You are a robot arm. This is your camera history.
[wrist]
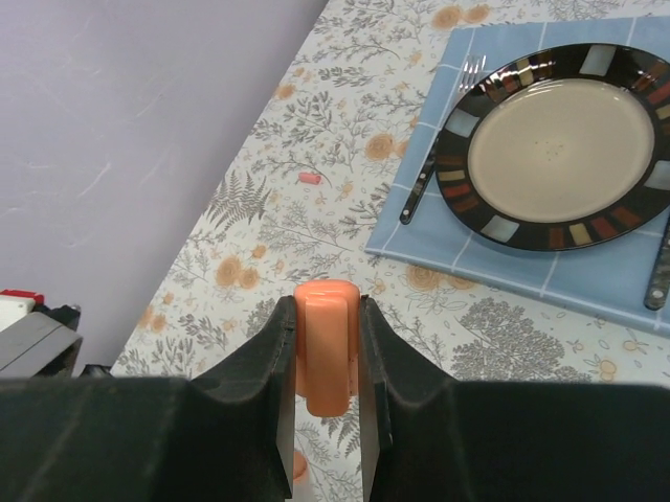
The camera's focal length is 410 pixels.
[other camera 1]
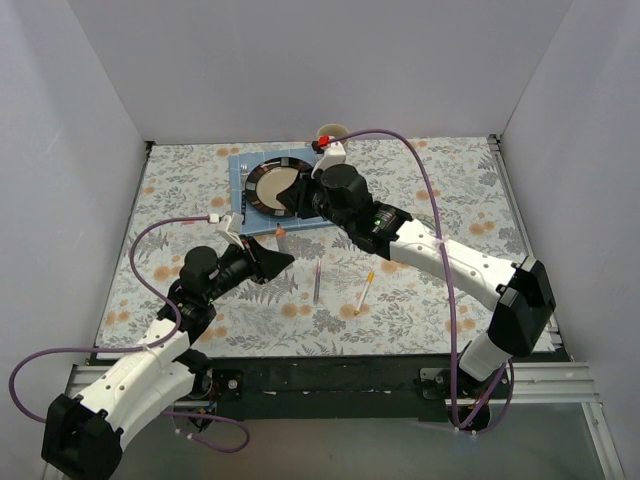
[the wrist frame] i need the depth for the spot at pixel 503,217 39.3 cm
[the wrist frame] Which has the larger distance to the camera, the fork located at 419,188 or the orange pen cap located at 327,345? the fork
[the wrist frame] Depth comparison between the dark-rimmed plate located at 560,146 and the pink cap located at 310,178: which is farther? the pink cap
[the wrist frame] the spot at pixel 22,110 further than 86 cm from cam no
